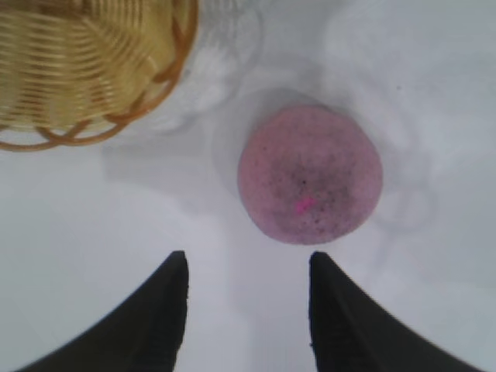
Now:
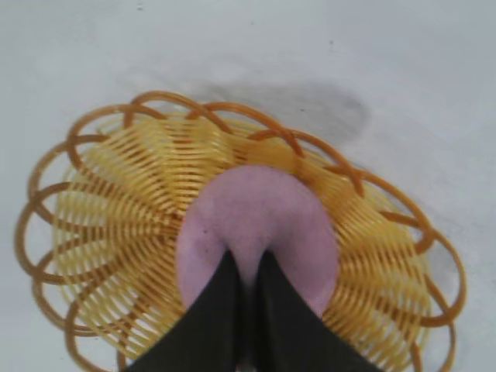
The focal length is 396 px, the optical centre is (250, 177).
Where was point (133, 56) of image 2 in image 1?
out of view
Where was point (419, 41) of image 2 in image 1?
out of view
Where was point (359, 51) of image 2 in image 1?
out of view
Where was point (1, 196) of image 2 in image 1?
out of view
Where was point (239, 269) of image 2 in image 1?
on the gripper
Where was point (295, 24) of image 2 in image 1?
out of view
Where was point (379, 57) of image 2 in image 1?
out of view
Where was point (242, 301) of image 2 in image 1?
on the gripper
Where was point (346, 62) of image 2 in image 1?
out of view
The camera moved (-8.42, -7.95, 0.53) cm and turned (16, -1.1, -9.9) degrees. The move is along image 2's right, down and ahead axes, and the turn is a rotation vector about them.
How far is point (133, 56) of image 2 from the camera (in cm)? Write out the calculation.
In image 1: out of view, so can't triangulate
Depth ≈ 20.4 cm
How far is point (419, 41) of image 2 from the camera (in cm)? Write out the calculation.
In image 1: out of view, so can't triangulate
Depth ≈ 19.7 cm
